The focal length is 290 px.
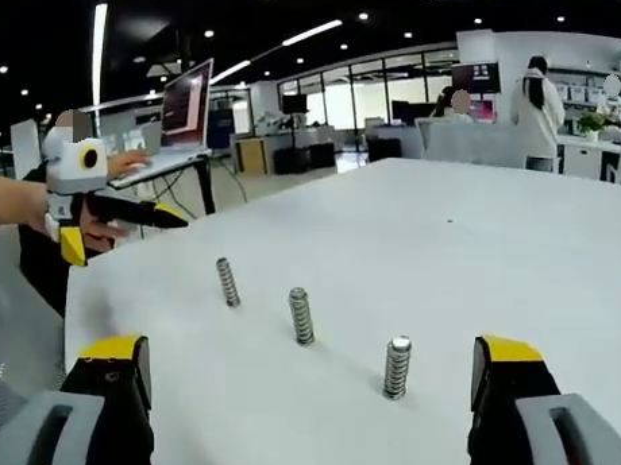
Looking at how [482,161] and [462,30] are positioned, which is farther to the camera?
[462,30]

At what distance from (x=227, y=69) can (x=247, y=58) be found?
471 millimetres

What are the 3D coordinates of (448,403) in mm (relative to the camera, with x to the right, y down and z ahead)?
(100, 124, 161)

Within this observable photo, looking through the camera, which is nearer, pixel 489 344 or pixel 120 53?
pixel 489 344

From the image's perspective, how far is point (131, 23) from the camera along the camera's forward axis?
8.461ft

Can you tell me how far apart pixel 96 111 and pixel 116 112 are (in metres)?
0.532

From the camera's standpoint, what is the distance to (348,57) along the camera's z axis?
16.273 feet

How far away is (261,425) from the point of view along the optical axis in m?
0.168

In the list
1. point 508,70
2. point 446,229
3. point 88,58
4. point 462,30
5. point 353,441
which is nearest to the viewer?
point 353,441

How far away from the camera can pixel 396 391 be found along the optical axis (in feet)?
0.573

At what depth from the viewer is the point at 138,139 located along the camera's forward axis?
14.213ft

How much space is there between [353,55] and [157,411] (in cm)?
610.6

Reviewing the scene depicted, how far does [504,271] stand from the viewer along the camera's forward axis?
29.8cm

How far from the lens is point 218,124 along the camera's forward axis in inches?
197.33

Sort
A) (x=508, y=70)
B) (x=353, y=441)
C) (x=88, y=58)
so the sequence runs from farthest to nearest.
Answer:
1. (x=508, y=70)
2. (x=88, y=58)
3. (x=353, y=441)

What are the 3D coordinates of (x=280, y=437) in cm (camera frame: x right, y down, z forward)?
(-1.9, 14.1, 15.8)

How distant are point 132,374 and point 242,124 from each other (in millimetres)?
5819

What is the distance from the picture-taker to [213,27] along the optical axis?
3.472 m

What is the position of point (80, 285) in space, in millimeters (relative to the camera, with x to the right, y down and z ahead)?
(-405, 100, 379)

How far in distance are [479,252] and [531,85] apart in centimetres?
242.5

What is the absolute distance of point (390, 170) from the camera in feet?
3.181

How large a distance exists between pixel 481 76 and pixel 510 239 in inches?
145.09

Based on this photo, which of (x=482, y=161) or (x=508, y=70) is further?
(x=508, y=70)
